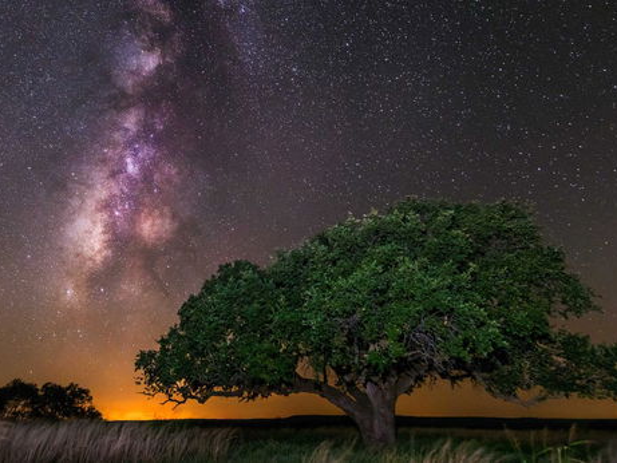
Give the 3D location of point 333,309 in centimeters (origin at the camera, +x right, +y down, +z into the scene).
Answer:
(73, 231, 1643)

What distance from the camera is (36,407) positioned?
44.5 m

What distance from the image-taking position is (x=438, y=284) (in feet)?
52.9

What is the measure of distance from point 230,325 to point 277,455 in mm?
7752

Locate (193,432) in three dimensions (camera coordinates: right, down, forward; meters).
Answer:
(-3.13, 5.49, 14.81)

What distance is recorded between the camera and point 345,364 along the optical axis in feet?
62.3

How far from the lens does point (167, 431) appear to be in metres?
13.3

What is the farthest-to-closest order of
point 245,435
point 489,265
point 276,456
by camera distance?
point 245,435 → point 489,265 → point 276,456

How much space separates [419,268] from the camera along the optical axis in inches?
715

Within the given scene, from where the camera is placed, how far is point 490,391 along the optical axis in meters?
23.3

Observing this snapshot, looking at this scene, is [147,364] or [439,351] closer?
[439,351]

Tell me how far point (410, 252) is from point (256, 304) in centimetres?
575

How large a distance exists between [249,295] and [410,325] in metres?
6.34

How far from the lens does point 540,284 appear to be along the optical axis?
70.7 feet

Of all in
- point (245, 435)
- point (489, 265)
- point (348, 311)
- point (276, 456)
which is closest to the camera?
point (276, 456)

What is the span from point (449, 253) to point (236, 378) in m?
9.11

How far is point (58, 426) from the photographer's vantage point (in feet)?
39.4

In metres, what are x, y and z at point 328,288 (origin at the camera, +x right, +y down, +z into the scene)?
(0.63, 1.85, 18.09)

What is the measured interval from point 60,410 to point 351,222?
36546 millimetres

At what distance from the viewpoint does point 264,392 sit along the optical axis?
22287 millimetres

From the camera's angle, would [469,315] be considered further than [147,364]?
No

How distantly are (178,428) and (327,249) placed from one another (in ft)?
26.0

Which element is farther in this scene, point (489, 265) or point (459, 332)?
point (489, 265)
